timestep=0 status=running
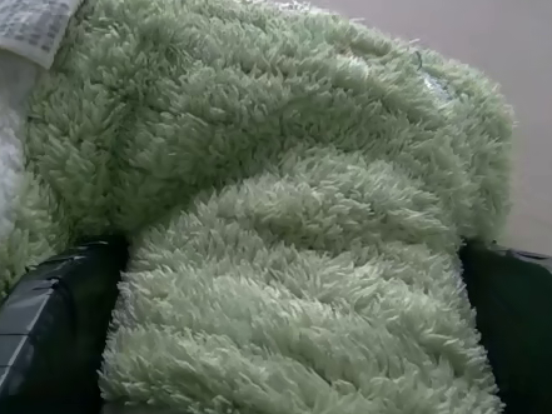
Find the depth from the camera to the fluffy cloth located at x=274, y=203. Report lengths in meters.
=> About 0.083 m.
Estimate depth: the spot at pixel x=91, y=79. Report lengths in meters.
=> That's 0.093 m.
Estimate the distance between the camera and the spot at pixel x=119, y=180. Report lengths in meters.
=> 0.092 m from the camera.
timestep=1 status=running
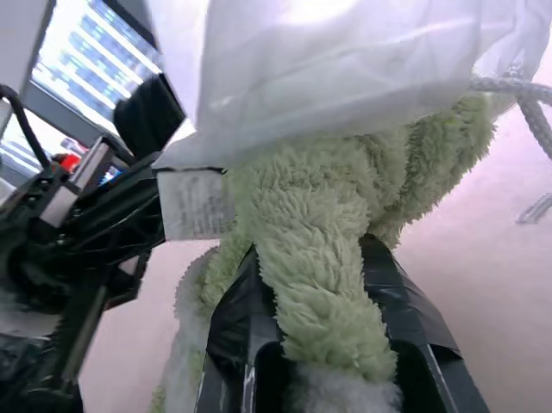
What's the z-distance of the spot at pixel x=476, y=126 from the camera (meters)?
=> The depth is 0.079 m.
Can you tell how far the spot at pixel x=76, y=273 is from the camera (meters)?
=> It's about 0.122 m away.
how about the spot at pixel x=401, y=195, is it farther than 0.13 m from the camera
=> No
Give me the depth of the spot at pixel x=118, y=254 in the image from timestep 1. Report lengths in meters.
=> About 0.120 m.
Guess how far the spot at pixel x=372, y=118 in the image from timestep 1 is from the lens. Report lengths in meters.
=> 0.071 m, roughly.
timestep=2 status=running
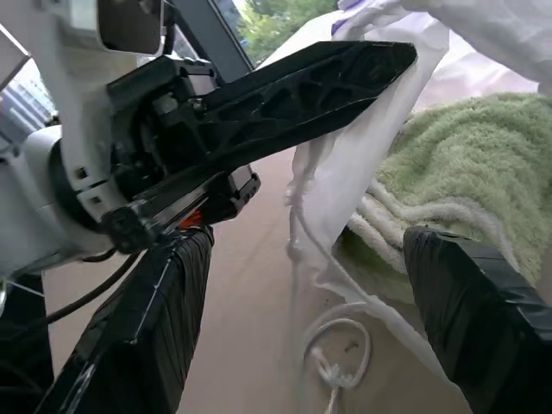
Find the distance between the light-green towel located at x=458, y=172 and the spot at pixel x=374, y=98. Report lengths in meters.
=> roughly 0.066 m
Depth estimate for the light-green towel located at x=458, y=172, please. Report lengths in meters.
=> Roughly 0.147 m.
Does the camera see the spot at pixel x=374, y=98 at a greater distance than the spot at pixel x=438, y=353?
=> Yes
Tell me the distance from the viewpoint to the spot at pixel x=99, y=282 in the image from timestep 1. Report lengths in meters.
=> Looks like 0.119 m.
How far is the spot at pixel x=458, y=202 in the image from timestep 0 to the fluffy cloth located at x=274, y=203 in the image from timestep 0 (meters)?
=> Roughly 0.035 m in a straight line.
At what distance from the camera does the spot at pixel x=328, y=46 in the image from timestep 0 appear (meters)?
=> Around 0.094 m.
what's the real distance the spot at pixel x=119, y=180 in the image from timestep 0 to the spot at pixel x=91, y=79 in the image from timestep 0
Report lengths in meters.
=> About 0.020 m apart.
